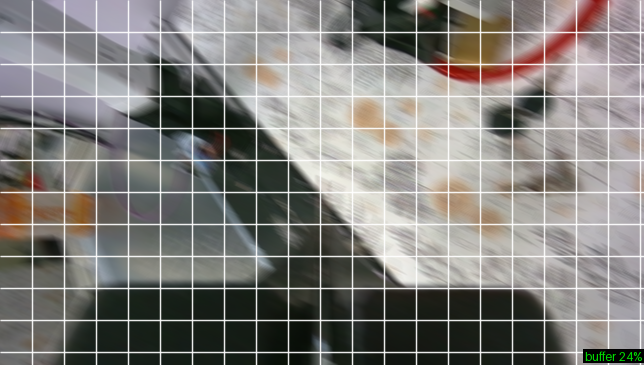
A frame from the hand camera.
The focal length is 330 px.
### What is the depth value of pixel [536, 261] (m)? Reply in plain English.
The distance from the camera to pixel [536, 261] is 0.305m.

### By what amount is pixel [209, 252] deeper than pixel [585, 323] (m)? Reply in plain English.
The extra depth of pixel [209, 252] over pixel [585, 323] is 0.245m.

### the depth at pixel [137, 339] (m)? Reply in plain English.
The depth of pixel [137, 339] is 0.031m.

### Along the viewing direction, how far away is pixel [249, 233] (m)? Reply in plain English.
Seen from the camera, pixel [249, 233] lies at a depth of 0.485m.

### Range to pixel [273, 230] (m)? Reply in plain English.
Relative to the camera, pixel [273, 230] sits at a depth of 0.463m.

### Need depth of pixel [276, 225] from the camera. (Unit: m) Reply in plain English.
Relative to the camera, pixel [276, 225] sits at a depth of 0.460m.

